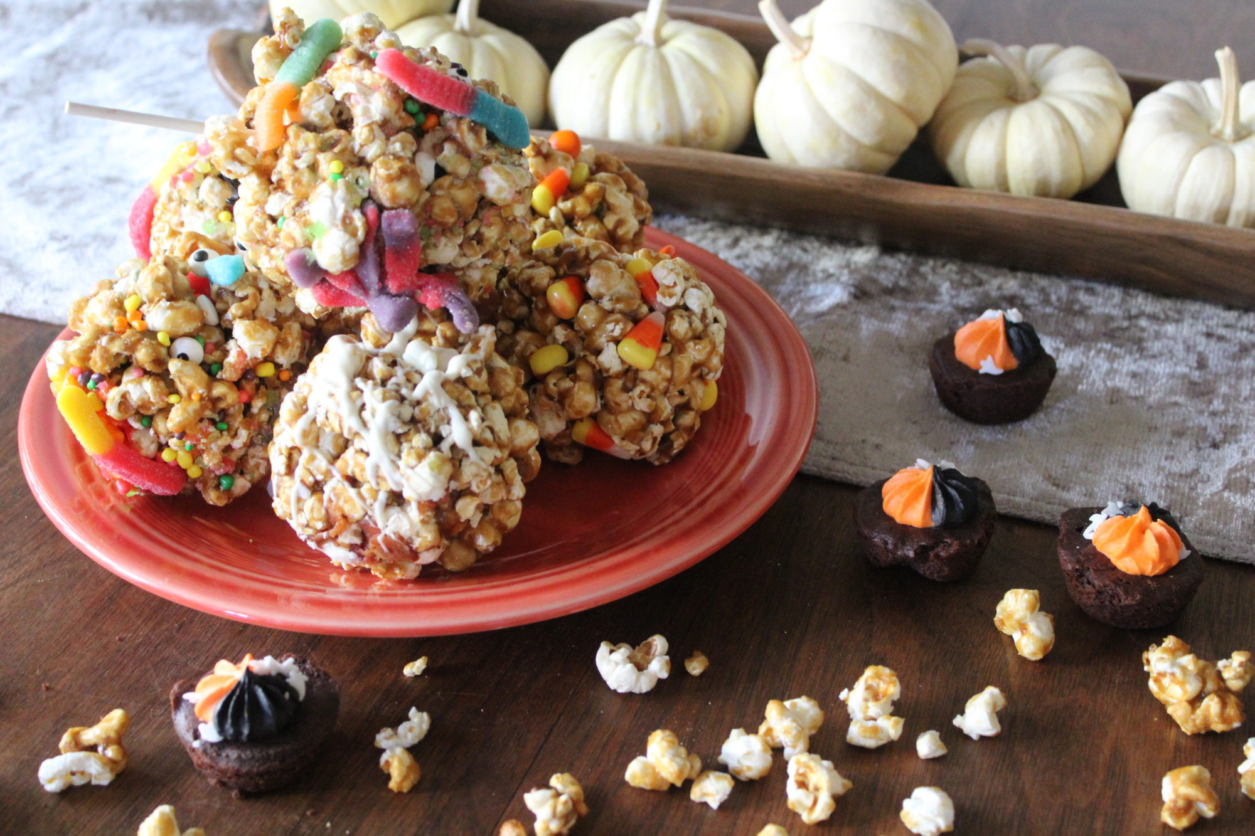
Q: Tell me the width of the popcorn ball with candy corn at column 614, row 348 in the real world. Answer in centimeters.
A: approximately 8 cm
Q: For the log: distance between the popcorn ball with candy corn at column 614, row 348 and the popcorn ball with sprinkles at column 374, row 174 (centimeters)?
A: approximately 11 cm
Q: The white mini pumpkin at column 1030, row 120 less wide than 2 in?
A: no
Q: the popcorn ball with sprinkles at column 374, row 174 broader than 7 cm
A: yes
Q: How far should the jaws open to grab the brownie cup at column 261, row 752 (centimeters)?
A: approximately 5 cm
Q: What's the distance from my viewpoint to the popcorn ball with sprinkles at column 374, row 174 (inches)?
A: approximately 21 in
